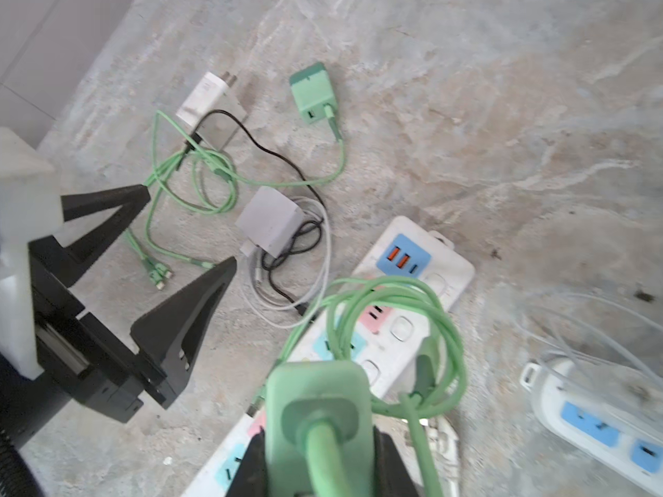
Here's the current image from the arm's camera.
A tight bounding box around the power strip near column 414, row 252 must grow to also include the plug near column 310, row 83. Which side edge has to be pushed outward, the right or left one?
left
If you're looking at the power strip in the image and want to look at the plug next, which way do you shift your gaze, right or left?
left
